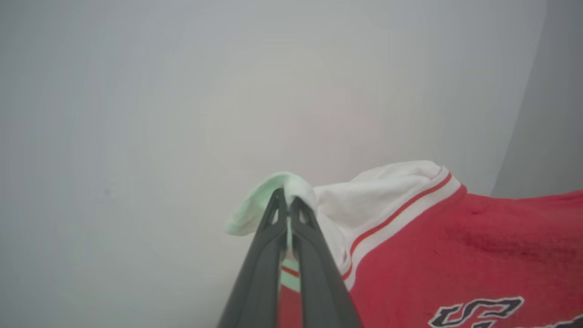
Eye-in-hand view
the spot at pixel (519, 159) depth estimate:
441 mm
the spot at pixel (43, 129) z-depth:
250 mm
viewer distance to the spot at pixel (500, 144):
438 mm
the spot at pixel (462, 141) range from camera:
435 mm
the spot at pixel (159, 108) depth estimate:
296 mm
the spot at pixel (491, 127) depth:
440 mm
